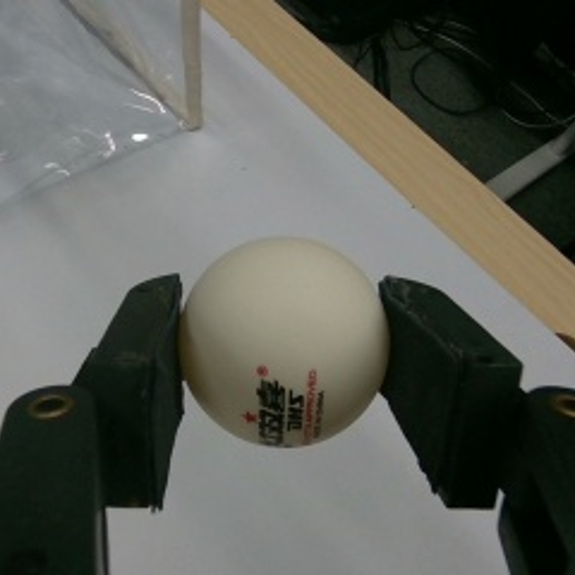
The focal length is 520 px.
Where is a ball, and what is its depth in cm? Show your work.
Location: (283, 348)
Edges: (180, 342), (386, 342)
Size in pixels = 386 - 180 = 206 px
Real size ~ 3.5 cm
Depth = focal length * real size / size in pixels = 520 * 3.5 / 206 = 8.8 cm
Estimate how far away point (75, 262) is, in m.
0.280
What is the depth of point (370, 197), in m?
0.350
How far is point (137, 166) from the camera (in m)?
0.324
